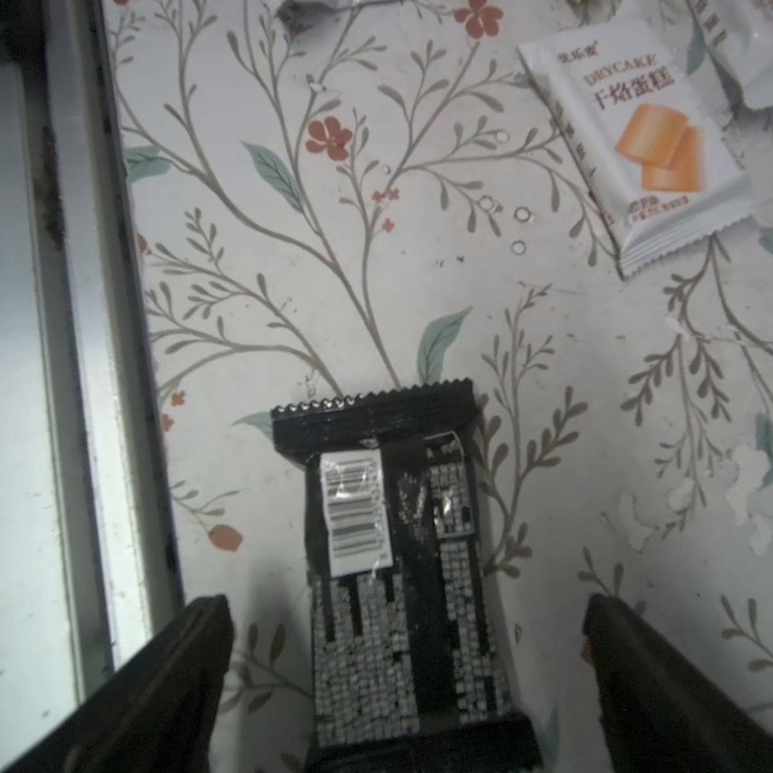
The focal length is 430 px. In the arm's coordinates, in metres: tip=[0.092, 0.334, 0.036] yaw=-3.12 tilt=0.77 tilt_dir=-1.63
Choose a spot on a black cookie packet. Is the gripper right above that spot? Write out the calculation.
Black cookie packet: pixel (395, 569)
Where the gripper would land: (406, 616)
Offset right in the picture ≈ -0.003 m
Offset up in the picture ≈ 0.010 m
Picture right, in the arm's axes = (cos(yaw), sin(yaw)) = (cos(-3.12), sin(-3.12)) = (-1.000, -0.022)
Picture up, in the arm's axes = (-sin(yaw), cos(yaw)) = (0.022, -1.000)
Move = offset right * picture right + offset up * picture up = -0.003 * (-1.000, -0.022) + 0.010 * (0.022, -1.000) = (0.003, -0.010) m
Target = tip + move = (0.092, 0.334) + (0.003, -0.010) = (0.095, 0.324) m
Distance to move = sqrt(0.003^2 + (-0.010)^2) = 0.010 m
Lined up (within 0.02 m)? 0.010 < 0.02, so yes
